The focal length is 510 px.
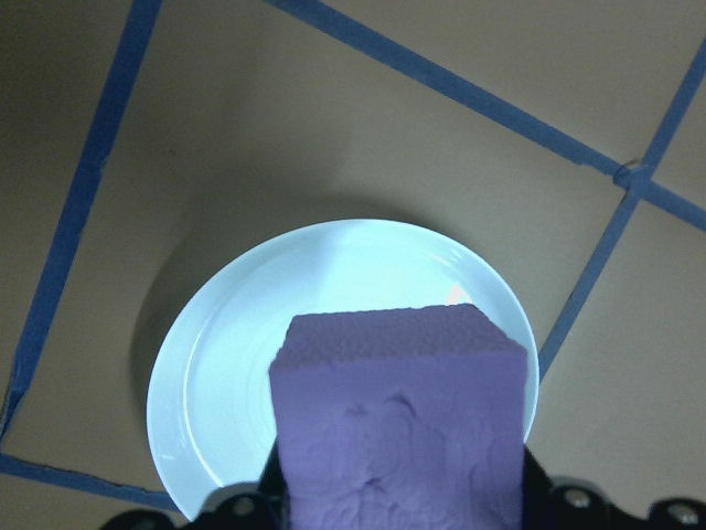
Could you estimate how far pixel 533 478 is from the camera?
129 mm

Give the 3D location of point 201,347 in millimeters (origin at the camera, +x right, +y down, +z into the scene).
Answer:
(-78, 42, 256)

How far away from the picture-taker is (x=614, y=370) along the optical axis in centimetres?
32.0

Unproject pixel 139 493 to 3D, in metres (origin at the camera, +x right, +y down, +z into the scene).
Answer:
(-0.120, 0.126, 0.280)

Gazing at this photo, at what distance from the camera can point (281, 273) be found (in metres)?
0.253

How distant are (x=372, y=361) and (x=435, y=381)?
16 mm

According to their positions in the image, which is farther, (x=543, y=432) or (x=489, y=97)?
(x=543, y=432)

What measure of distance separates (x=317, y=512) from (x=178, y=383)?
15.5cm

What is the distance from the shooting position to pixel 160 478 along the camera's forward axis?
11.00 inches

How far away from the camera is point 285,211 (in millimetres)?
250

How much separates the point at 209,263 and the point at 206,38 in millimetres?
103

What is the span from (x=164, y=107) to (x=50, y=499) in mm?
211

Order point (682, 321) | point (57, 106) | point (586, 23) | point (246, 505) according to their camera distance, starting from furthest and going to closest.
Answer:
point (682, 321)
point (586, 23)
point (57, 106)
point (246, 505)

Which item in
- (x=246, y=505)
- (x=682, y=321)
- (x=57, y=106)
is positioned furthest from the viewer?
(x=682, y=321)

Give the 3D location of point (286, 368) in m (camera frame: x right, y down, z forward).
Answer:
(-0.017, 0.024, 0.119)

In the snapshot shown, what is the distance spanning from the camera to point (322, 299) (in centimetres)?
26.1

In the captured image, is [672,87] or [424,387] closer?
[424,387]

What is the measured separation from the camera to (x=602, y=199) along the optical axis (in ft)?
0.938

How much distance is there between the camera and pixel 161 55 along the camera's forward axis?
0.225 m

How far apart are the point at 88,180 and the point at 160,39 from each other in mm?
71

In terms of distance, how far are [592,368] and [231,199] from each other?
0.786ft

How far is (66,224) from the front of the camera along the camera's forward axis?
0.236 meters
